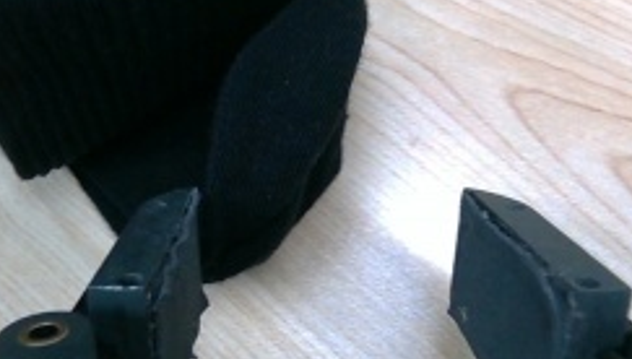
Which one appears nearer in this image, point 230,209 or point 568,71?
point 230,209

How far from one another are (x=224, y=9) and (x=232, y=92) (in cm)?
1.8

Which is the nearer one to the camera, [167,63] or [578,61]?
[167,63]

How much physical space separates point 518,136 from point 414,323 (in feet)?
0.171

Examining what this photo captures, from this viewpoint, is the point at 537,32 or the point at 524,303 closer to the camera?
the point at 524,303

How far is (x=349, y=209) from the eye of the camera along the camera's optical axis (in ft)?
0.445

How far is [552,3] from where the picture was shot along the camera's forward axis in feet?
0.503

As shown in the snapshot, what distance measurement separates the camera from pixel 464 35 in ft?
0.499

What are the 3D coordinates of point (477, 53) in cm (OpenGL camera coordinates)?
(4.1, 3.2, -14.9)

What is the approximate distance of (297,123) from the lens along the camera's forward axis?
0.328 ft

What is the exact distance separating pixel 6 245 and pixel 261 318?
7.0 centimetres

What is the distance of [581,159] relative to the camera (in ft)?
0.444

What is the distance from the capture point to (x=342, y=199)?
0.137 m

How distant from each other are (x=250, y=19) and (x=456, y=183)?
0.062 m

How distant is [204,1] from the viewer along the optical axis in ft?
0.342

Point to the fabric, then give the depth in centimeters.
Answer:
(159,24), 11.5 centimeters

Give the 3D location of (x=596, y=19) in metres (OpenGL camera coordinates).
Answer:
(0.072, 0.041, -0.150)

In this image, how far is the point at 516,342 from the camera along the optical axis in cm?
7.8
